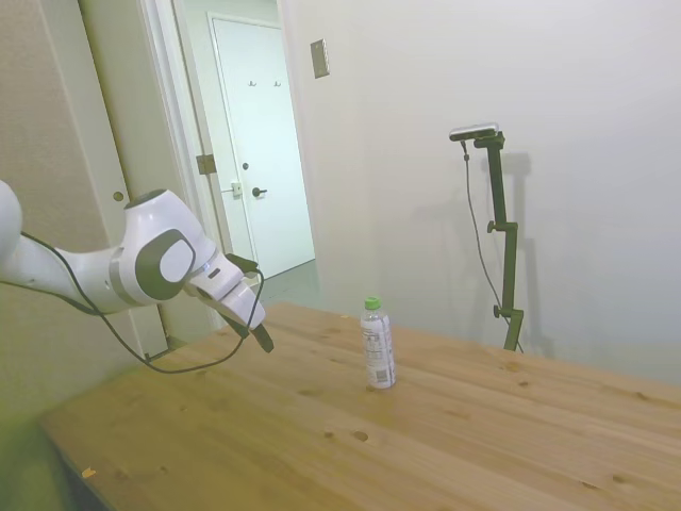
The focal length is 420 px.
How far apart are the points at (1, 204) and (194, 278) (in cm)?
29.0
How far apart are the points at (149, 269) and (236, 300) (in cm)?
15.0
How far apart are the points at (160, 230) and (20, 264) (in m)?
0.172
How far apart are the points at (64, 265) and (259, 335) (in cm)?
32.7
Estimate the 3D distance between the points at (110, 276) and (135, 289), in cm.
5.1
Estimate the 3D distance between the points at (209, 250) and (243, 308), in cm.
11.2
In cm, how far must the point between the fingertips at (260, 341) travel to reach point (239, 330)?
4.9
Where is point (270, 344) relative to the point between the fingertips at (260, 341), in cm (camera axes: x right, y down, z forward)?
2.8, -0.2, -4.2
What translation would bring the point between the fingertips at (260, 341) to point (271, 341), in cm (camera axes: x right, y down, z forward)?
3.0, -0.9, -4.2
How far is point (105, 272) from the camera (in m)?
0.602
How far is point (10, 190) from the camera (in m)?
0.452
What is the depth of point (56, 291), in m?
0.596
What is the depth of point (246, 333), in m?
0.866
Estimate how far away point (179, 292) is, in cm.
62.0
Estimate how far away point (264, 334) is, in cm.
78.0
